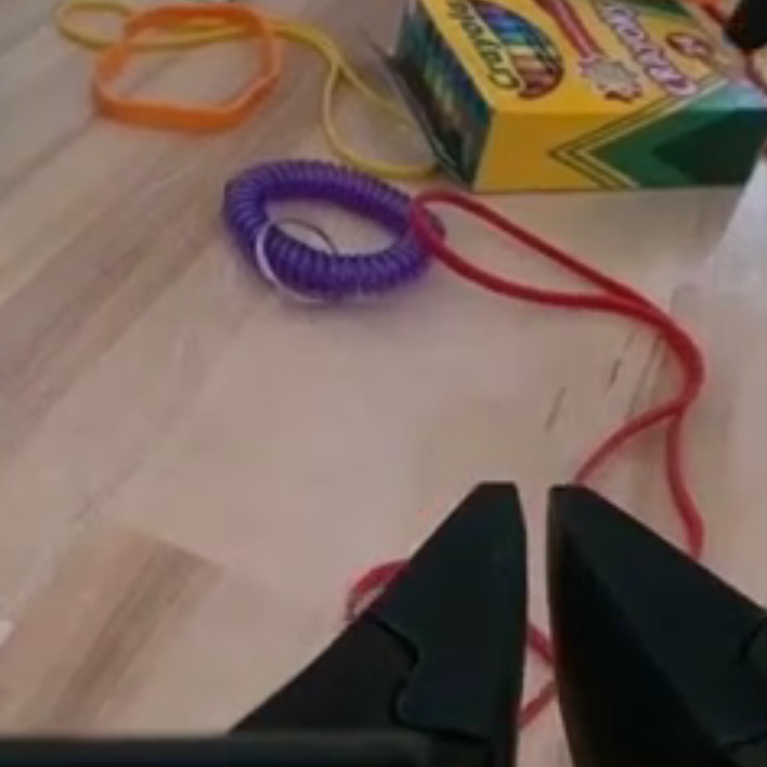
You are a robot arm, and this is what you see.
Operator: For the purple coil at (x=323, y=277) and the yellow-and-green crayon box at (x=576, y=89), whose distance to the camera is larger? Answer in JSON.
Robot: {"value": "yellow-and-green crayon box"}
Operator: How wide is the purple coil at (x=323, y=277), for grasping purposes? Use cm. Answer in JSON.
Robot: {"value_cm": 4.8}
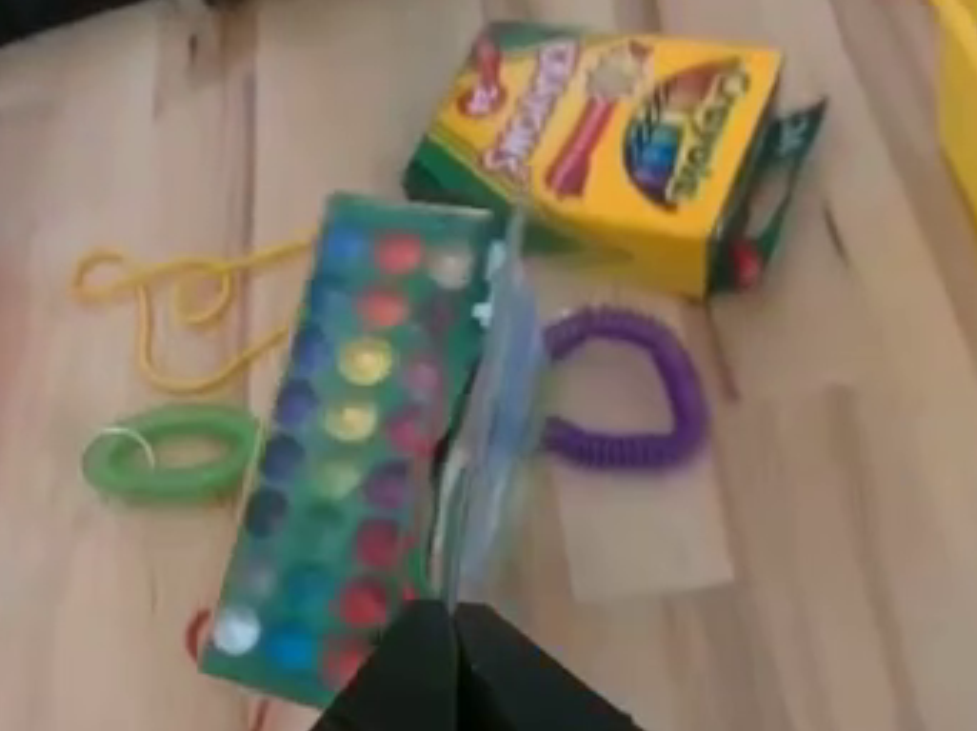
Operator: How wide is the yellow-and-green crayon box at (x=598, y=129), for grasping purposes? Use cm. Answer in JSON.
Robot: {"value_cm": 9.9}
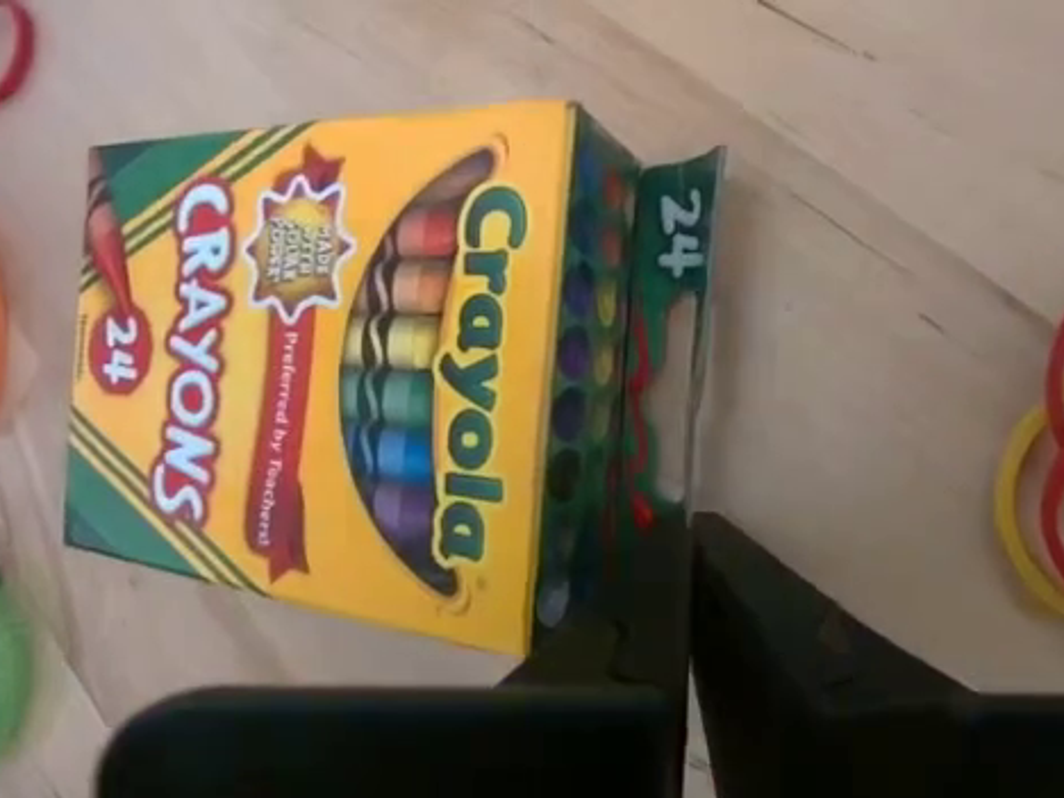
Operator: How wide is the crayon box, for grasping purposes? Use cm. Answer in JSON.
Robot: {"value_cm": 7.1}
